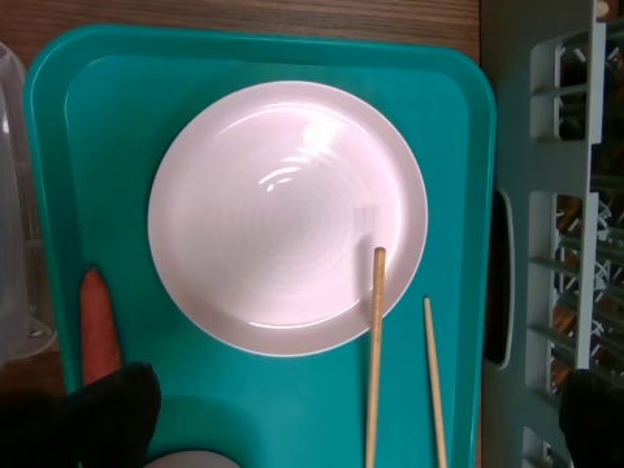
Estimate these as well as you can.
What is the current distance between the fingertips and the orange carrot?

roughly 0.238 m

Along the approach vector, what's the offset from the TCP to the white plate at (289, 183)?

roughly 0.209 m

My fingers vs the white plate at (289, 183): how far apart, left to right?

left by 0.050 m

